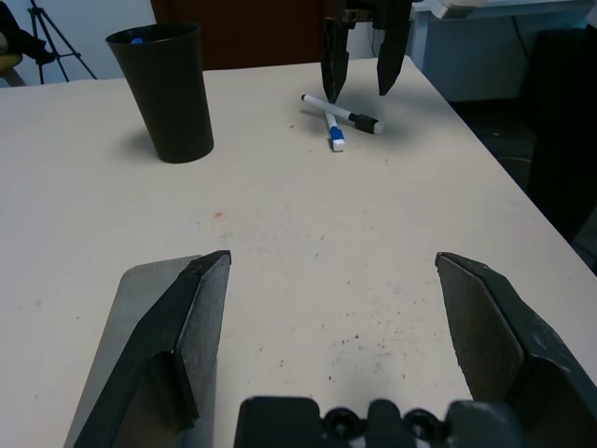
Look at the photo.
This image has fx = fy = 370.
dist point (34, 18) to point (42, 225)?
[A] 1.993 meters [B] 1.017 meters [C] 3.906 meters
[A]
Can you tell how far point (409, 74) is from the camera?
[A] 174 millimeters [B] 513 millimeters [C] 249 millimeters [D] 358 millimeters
[B]
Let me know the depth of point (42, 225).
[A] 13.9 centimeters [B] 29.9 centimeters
[B]
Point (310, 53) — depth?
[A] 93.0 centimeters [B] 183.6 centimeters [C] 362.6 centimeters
[B]
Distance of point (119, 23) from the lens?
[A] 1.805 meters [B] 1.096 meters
[A]
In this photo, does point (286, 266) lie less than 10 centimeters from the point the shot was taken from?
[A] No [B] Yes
[A]
